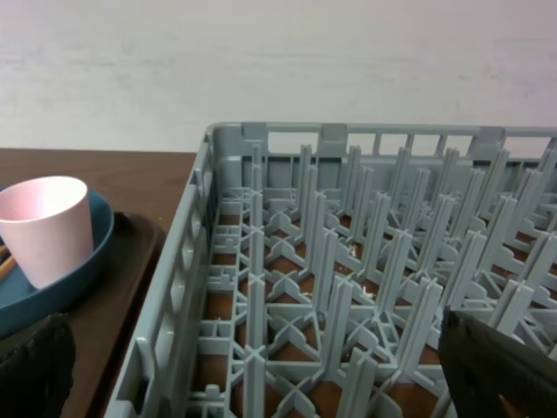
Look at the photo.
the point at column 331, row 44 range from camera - 52.7 cm.
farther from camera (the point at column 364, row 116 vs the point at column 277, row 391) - The point at column 364, row 116.
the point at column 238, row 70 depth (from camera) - 54.1 cm.
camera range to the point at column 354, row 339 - 28.4 cm.
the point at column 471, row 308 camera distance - 32.9 cm.
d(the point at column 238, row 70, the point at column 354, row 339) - 41.0 cm.
